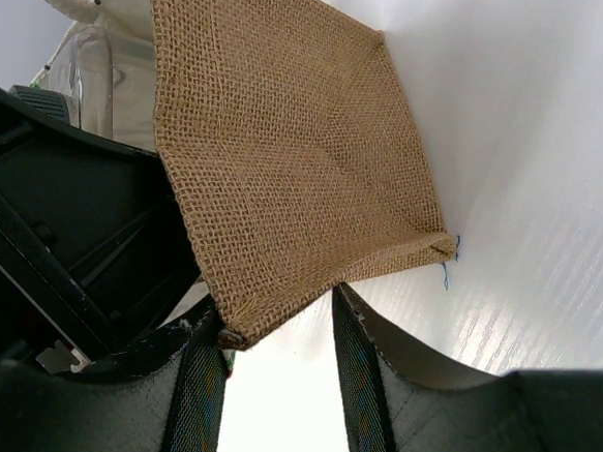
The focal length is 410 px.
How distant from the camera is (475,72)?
21.5cm

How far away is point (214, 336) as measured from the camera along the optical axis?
0.103 metres

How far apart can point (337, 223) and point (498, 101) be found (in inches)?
4.61

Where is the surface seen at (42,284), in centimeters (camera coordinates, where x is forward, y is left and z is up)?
(10.0, 6.6, -1.5)

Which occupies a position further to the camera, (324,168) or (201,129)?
(324,168)

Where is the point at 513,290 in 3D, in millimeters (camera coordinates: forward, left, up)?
(206, -108, -33)

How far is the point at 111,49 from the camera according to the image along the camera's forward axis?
6.05 inches

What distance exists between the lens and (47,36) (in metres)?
0.512

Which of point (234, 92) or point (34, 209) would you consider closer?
point (34, 209)

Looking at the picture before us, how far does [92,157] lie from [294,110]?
80 mm

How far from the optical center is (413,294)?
0.238 metres

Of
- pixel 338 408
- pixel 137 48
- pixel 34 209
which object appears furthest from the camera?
pixel 338 408

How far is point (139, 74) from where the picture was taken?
0.545ft

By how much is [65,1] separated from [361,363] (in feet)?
0.506

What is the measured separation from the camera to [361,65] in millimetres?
218

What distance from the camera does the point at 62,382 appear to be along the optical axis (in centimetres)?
4.0

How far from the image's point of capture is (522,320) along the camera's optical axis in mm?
204

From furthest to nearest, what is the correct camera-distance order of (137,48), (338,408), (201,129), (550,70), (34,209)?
1. (338,408)
2. (550,70)
3. (137,48)
4. (201,129)
5. (34,209)

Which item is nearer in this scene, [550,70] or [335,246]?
[335,246]

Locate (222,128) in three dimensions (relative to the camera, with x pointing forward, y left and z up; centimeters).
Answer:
(14.0, 2.7, 3.4)

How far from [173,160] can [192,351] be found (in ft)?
0.208

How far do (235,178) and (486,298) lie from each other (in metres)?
0.153

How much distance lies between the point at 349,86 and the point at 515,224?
10.9 centimetres
